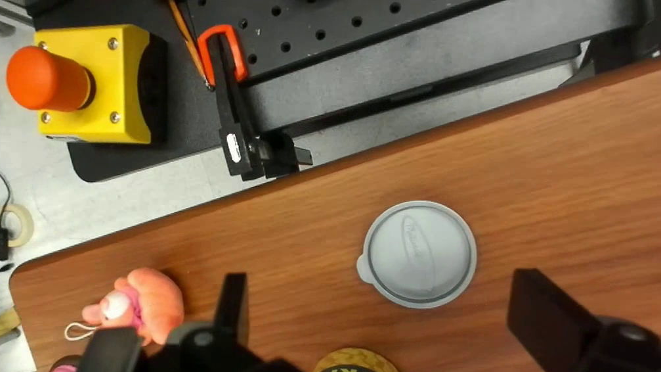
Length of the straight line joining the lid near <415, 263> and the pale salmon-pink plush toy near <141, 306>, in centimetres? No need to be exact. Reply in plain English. The distance separating the lid near <415, 263> and the pale salmon-pink plush toy near <141, 306> is roughly 18 cm.
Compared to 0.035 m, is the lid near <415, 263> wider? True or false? true
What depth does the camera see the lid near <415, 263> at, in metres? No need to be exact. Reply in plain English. The camera is separated from the lid near <415, 263> by 0.29 m.
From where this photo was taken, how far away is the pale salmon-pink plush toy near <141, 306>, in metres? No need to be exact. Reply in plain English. In this image, the depth of the pale salmon-pink plush toy near <141, 306> is roughly 0.32 m.
